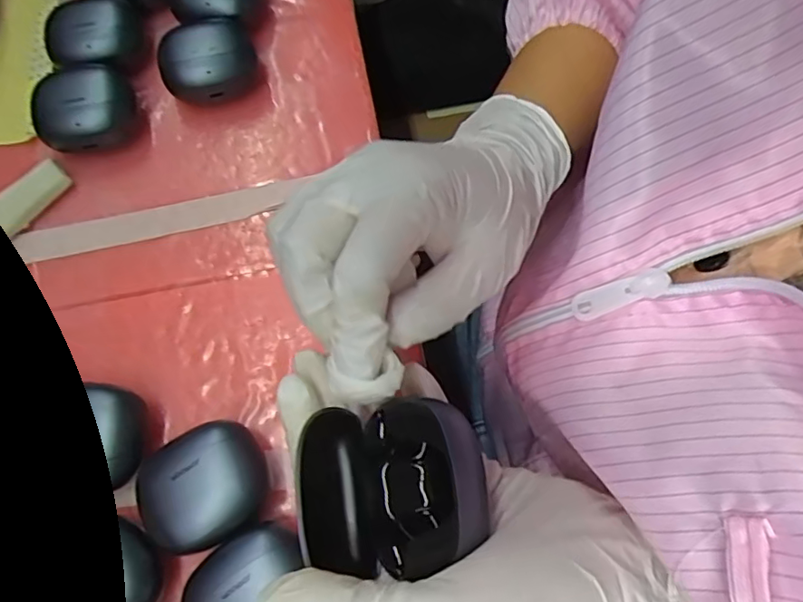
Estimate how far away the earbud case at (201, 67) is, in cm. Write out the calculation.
Edge pixels: (157, 60), (258, 60)
Real span ≈ 6.1 cm
Apparent span = 258 - 157 = 101 px
Focal length ≈ 550 px
Depth = focal length · real span / apparent span = 550 · 6.1 / 101 = 33.2 cm
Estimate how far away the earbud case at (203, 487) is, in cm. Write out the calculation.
Edge pixels: (140, 516), (264, 454)
Real span ≈ 6.4 cm
Apparent span = √((264 - 140)² + (516 - 454)²) = 139 px
Depth = focal length · real span / apparent span = 550 · 6.4 / 139 = 25.3 cm
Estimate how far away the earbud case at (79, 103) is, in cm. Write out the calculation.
Edge pixels: (31, 108), (138, 108)
Real span ≈ 6.2 cm
Apparent span = 138 - 31 = 107 px
Depth = focal length · real span / apparent span = 550 · 6.2 / 107 = 31.9 cm
